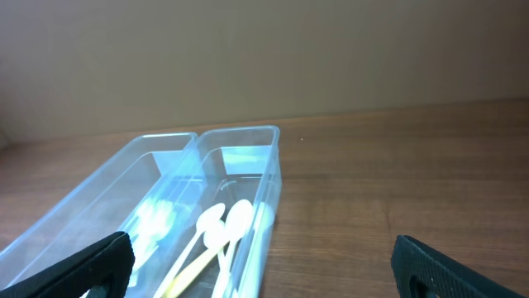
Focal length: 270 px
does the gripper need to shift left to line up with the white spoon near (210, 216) Yes.
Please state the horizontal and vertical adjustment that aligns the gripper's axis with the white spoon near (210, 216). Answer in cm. You'd move 8.0 cm to the left and 19.2 cm down.
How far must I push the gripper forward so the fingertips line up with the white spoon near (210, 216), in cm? About 25.5 cm along the axis.
